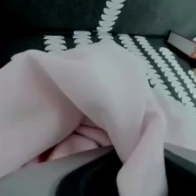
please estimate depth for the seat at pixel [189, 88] approx. 32.3 cm
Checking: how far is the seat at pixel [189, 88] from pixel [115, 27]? approx. 28.8 cm
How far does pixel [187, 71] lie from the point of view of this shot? approx. 37.2 cm
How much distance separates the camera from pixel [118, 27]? approx. 34.7 cm
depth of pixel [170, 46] approx. 42.5 cm
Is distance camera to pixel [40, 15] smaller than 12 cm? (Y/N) N
